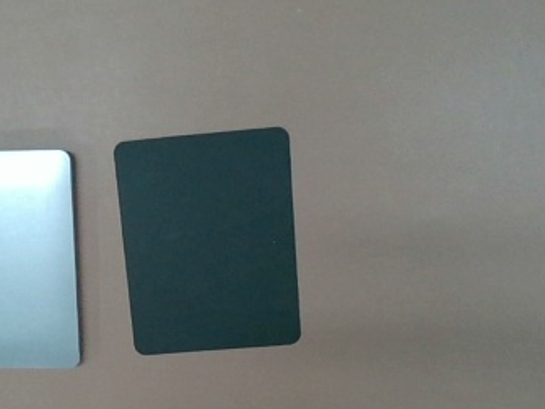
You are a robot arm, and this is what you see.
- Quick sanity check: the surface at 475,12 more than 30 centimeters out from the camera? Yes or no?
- Yes
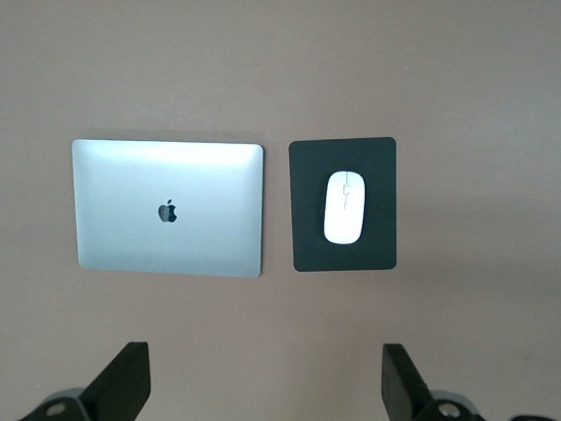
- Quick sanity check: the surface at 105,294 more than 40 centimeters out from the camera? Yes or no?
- Yes
